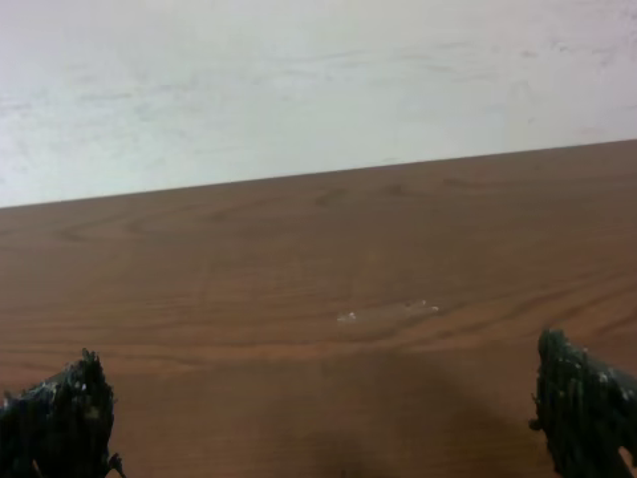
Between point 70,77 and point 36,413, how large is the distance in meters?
0.58

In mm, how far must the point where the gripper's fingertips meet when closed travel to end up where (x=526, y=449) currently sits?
210

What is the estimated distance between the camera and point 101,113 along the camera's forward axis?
562 millimetres

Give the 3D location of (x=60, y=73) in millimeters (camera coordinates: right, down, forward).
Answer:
(-327, -209, 535)

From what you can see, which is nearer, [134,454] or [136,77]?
[134,454]

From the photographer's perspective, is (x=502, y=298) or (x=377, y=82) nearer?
(x=502, y=298)

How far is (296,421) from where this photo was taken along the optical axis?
0.908ft

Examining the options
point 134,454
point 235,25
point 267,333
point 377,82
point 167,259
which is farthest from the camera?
point 377,82

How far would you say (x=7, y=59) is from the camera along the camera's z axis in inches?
20.67

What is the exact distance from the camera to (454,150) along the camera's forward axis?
0.60m

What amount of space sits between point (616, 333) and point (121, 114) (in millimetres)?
587

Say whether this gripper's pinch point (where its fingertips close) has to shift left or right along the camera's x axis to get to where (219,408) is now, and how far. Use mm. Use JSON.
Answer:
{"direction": "left", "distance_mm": 65}

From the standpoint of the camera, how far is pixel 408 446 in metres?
0.25

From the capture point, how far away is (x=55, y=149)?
0.58m

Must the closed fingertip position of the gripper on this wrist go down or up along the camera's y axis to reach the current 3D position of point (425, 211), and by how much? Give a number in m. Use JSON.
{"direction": "up", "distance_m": 0.065}

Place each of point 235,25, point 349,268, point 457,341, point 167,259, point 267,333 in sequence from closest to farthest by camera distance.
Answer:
point 457,341, point 267,333, point 349,268, point 167,259, point 235,25

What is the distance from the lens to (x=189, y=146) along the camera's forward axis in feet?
1.93

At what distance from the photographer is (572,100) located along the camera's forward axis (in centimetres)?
57.2

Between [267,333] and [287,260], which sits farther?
[287,260]

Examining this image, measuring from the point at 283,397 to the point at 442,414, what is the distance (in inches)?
4.10

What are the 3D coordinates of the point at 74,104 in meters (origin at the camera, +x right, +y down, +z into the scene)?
(-0.319, -0.177, 0.555)

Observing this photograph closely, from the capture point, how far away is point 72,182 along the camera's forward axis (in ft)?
2.01

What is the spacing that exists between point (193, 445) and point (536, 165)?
51.6 cm

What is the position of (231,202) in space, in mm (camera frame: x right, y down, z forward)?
(-114, -48, 563)

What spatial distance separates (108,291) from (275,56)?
337 mm

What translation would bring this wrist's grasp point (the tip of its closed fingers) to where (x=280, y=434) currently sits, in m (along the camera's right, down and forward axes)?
(-0.022, 0.088, 0.175)

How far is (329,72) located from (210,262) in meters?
0.28
